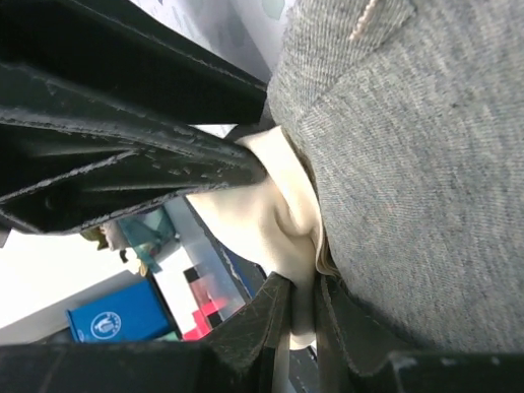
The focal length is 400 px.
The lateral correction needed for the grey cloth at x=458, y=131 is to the right.
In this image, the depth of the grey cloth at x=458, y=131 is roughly sixty-seven millimetres.
